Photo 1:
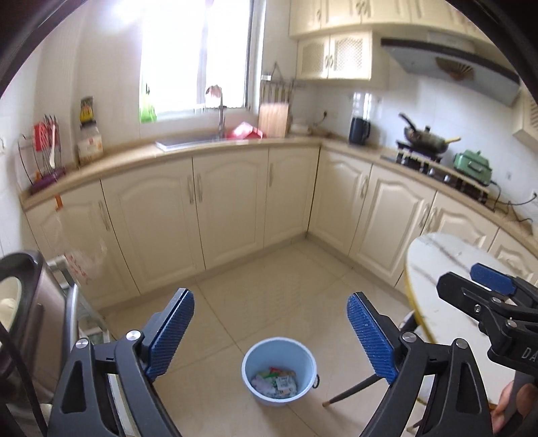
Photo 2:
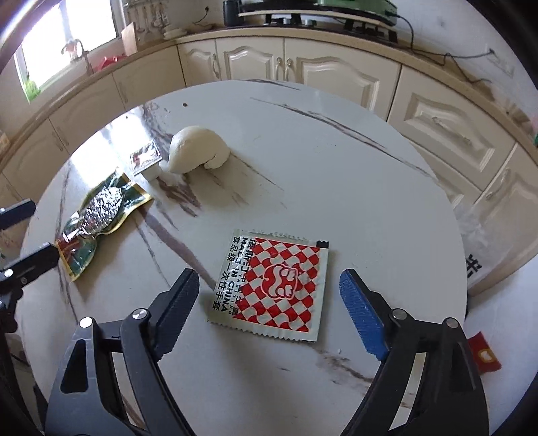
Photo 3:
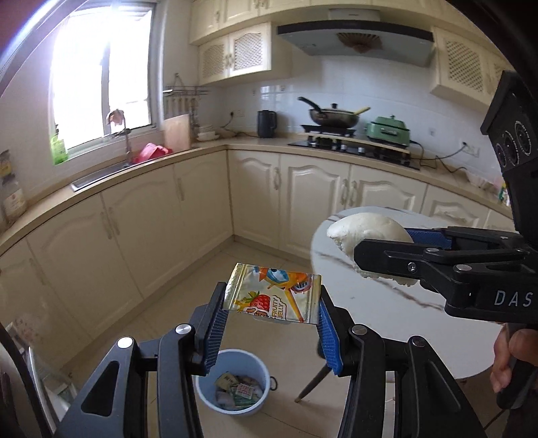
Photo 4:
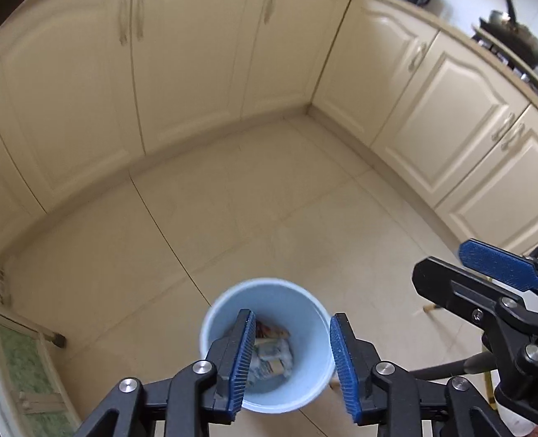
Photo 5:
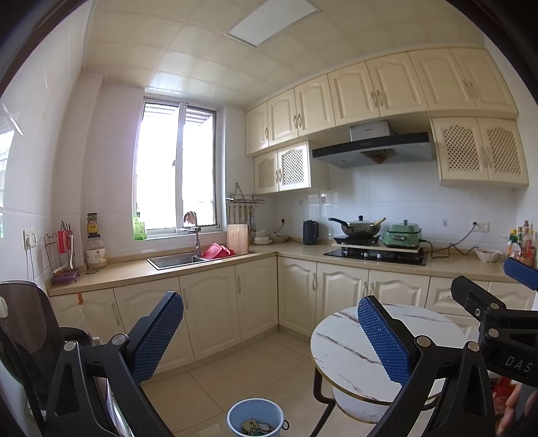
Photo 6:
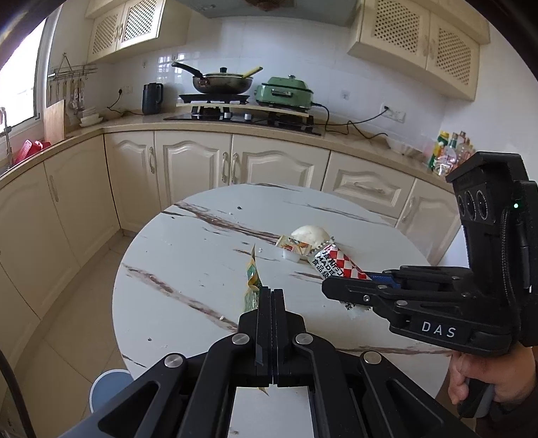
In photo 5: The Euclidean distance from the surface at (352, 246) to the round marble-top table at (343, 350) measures 110.2 cm.
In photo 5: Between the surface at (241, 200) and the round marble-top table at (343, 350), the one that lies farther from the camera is the surface at (241, 200).
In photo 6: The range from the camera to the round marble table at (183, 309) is 23.9 cm.
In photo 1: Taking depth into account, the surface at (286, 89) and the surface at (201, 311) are 180.1 cm apart.
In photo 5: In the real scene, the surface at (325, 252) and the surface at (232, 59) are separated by 190.9 cm, point to point.
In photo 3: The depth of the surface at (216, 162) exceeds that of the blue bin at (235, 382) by 52.9 cm.
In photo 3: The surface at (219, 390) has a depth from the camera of 70.2 cm.
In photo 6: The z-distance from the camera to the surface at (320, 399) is 4.7 cm.
